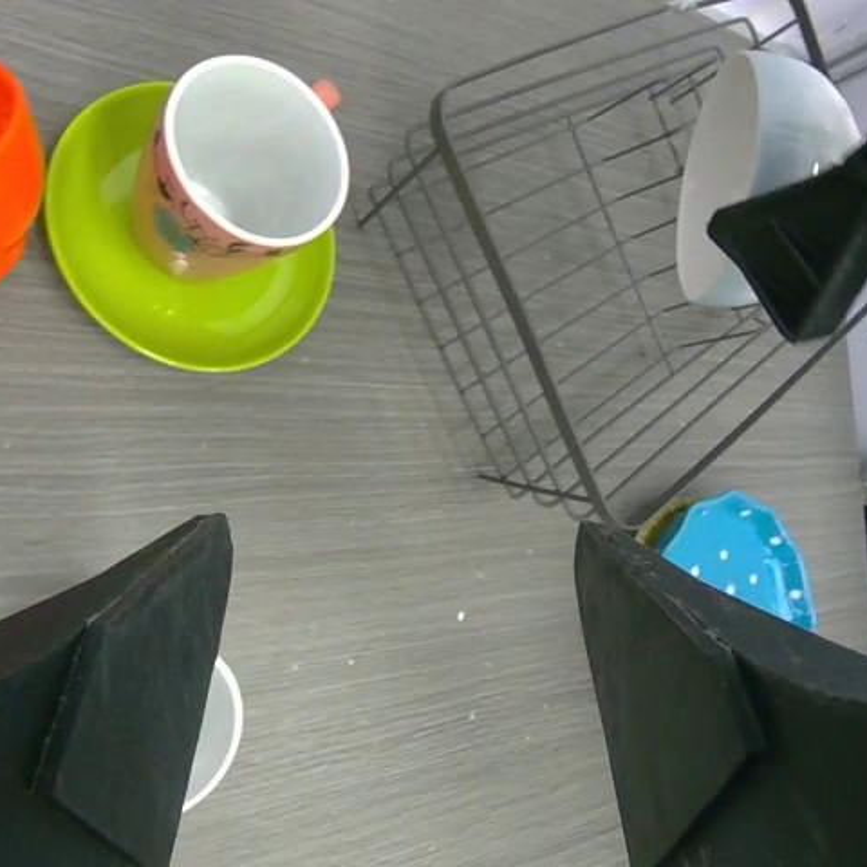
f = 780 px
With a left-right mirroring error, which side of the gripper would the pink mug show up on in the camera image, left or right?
right
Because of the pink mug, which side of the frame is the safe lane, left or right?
right
